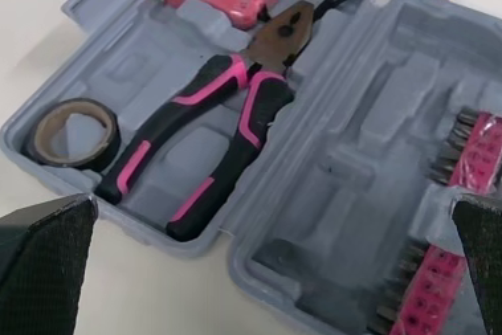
object width the tape roll (centimeters) = 4.5
the tape roll depth (from camera) (centimeters) = 26.4
